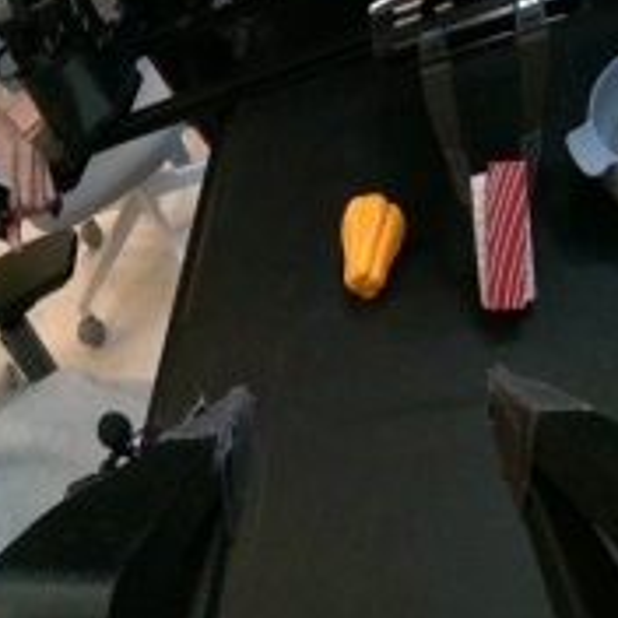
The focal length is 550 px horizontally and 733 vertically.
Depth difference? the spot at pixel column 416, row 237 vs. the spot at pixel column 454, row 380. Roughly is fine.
86 millimeters
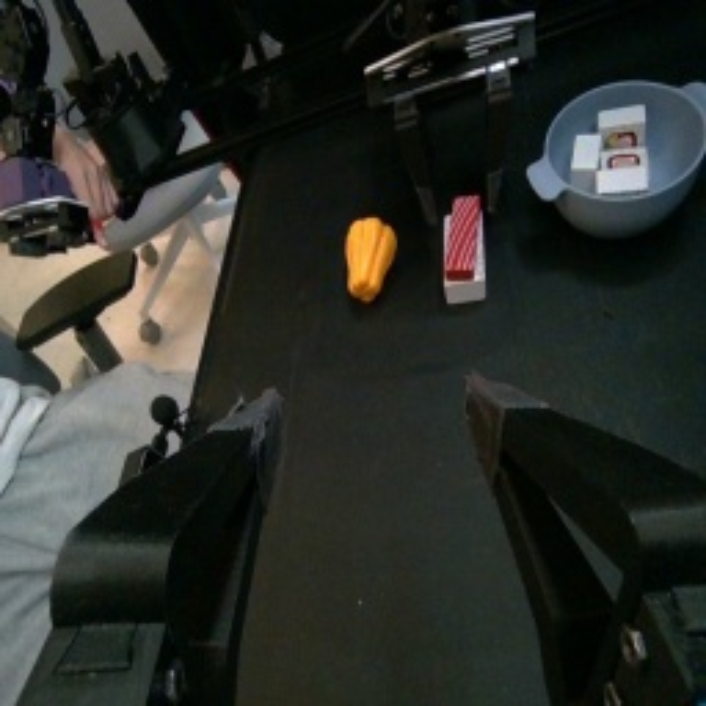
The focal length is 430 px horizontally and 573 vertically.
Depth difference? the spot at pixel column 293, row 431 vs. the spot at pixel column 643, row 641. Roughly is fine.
356 millimeters
